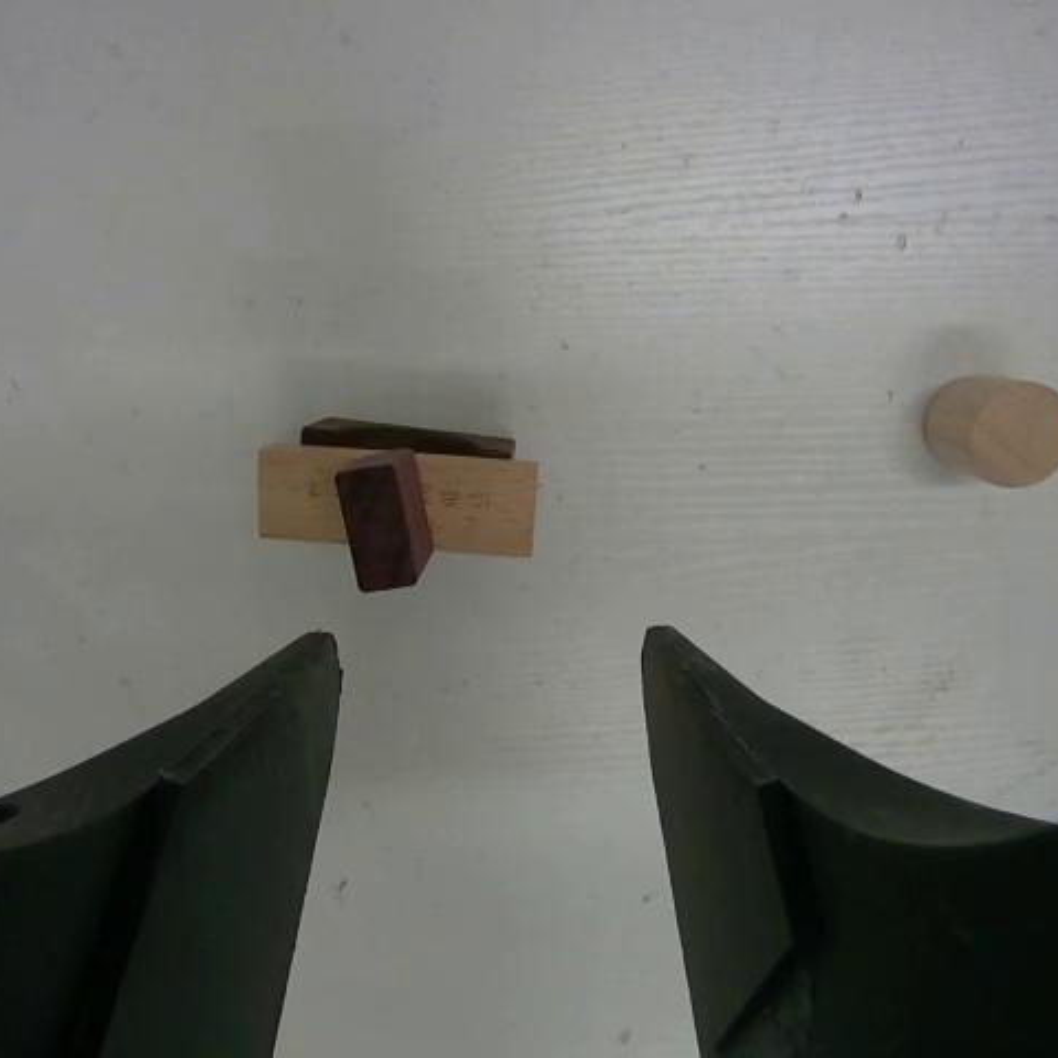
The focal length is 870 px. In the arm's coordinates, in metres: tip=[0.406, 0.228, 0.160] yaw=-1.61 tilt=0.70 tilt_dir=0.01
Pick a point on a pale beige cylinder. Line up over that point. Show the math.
Pale beige cylinder: pixel (1003, 430)
Spot straight below the gripper: (518, 550)
Error right in the image ≈ 0.133 m
Error up in the image ≈ 0.030 m
Image right, in the arm's axes = (cos(yaw), sin(yaw)) = (cos(-1.61), sin(-1.61)) = (-0.039, -0.999)
Image up, in the arm's axes = (-sin(yaw), cos(yaw)) = (0.999, -0.039)
Move = error right × image right + error up × image up = 0.133 × (-0.039, -0.999) + 0.030 × (0.999, -0.039) = (0.025, -0.134) m
Target = tip + move = (0.406, 0.228) + (0.025, -0.134) = (0.431, 0.094) m
Length of the move = √(0.025² + (-0.134)²) = 0.136 m
Lined up before moving (within 0.02 m)? 0.136 ≥ 0.02, so no
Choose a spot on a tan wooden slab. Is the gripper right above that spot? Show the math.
Tan wooden slab: pixel (479, 501)
Spot straight below the gripper: (518, 550)
Error right in the image ≈ -0.010 m
Error up in the image ≈ 0.014 m
Image right, in the arm's axes = (cos(yaw), sin(yaw)) = (cos(-1.61), sin(-1.61)) = (-0.039, -0.999)
Image up, in the arm's axes = (-sin(yaw), cos(yaw)) = (0.999, -0.039)
Move = error right × image right + error up × image up = -0.010 × (-0.039, -0.999) + 0.014 × (0.999, -0.039) = (0.014, 0.009) m
Target = tip + move = (0.406, 0.228) + (0.014, 0.009) = (0.420, 0.237) m
Length of the move = √(0.014² + 0.009²) = 0.017 m
Lined up (within 0.02 m)? 0.017 < 0.02, so yes
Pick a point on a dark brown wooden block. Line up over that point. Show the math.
Dark brown wooden block: pixel (331, 430)
Spot straight below the gripper: (518, 550)
Error right in the image ≈ -0.052 m
Error up in the image ≈ 0.032 m
Image right, in the arm's axes = (cos(yaw), sin(yaw)) = (cos(-1.61), sin(-1.61)) = (-0.039, -0.999)
Image up, in the arm's axes = (-sin(yaw), cos(yaw)) = (0.999, -0.039)
Move = error right × image right + error up × image up = -0.052 × (-0.039, -0.999) + 0.032 × (0.999, -0.039) = (0.034, 0.051) m
Target = tip + move = (0.406, 0.228) + (0.034, 0.051) = (0.440, 0.279) m
Length of the move = √(0.034² + 0.051²) = 0.061 m
Lined up before moving (within 0.02 m)? 0.061 ≥ 0.02, so no
